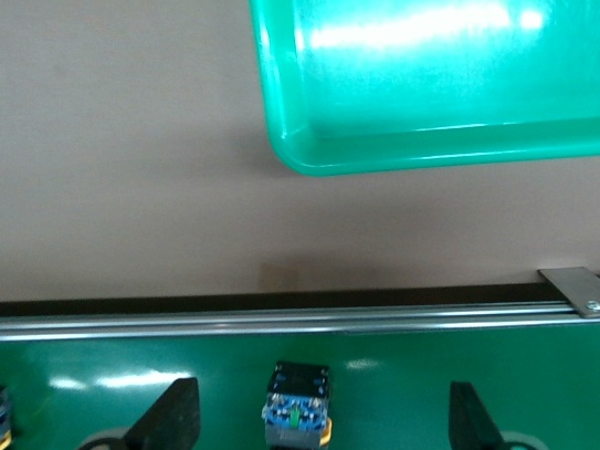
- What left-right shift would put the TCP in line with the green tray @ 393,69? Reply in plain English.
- The arm's lateral step to align the jaws with the green tray @ 393,69 is 0.035 m right.
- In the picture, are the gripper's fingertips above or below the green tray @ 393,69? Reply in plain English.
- In the picture, the gripper's fingertips are below the green tray @ 393,69.
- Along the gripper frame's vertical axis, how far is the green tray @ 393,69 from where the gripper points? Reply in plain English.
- According to the wrist camera, the green tray @ 393,69 sits relative to the claw's center line at 0.151 m up.
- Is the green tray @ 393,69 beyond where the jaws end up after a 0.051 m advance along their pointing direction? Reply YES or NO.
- YES
